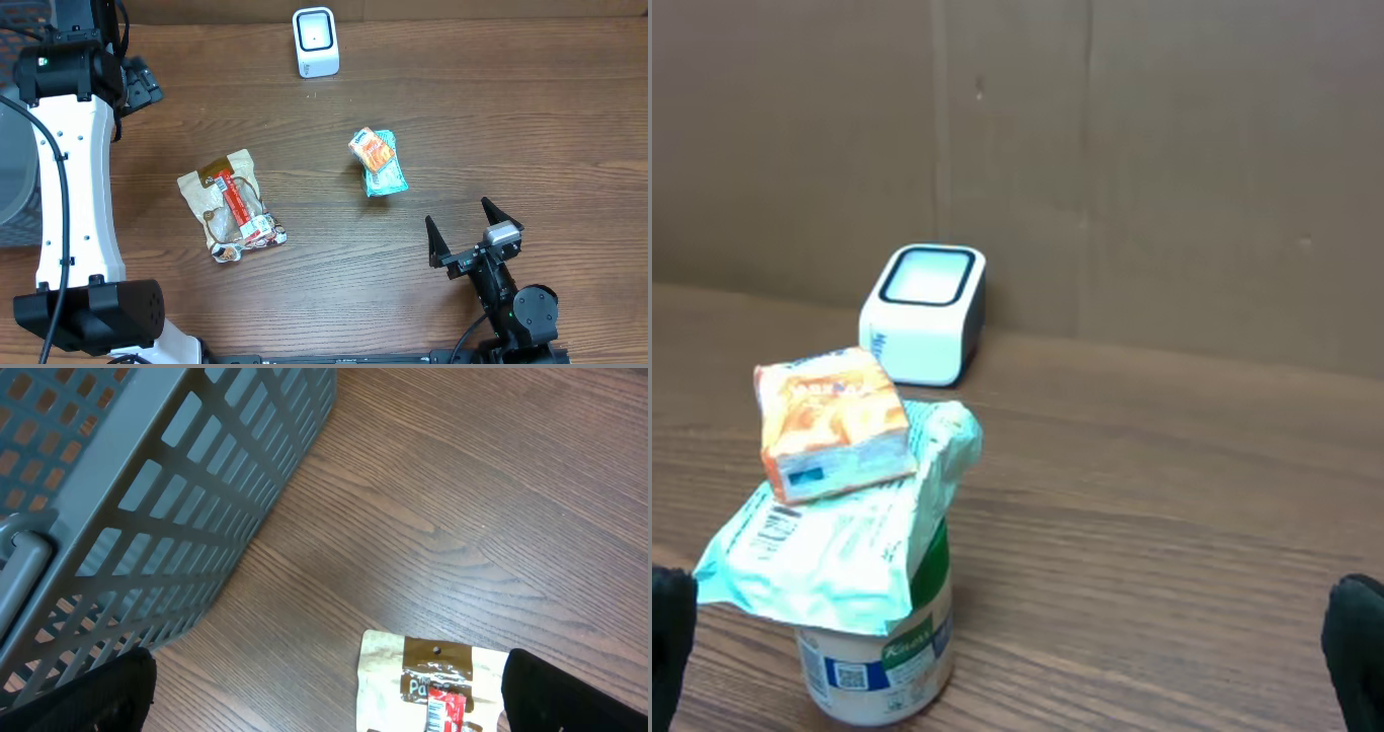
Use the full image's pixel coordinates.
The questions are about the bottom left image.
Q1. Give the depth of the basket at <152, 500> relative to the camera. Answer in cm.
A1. 15.8 centimetres

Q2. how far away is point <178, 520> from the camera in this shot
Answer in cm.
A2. 19.4 centimetres

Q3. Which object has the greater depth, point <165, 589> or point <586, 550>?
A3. point <586, 550>

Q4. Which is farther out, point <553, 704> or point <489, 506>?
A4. point <489, 506>

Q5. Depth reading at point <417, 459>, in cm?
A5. 37.3 centimetres

